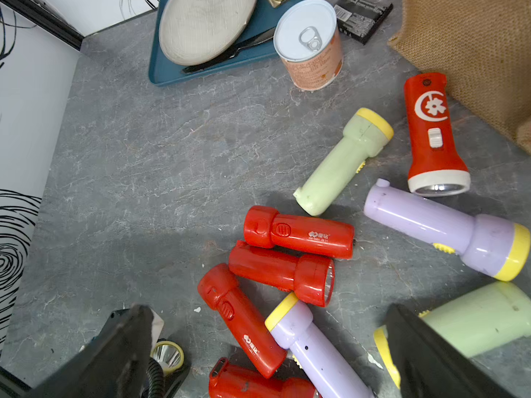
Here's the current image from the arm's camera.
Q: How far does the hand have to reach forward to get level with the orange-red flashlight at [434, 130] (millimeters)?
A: 163 millimeters
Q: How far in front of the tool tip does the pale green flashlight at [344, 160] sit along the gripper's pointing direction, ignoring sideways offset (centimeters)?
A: 17.9 centimeters
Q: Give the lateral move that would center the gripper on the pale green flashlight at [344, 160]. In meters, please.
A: right by 0.077 meters
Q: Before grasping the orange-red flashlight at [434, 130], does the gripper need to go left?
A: no
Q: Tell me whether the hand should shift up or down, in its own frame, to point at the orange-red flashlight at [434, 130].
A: up
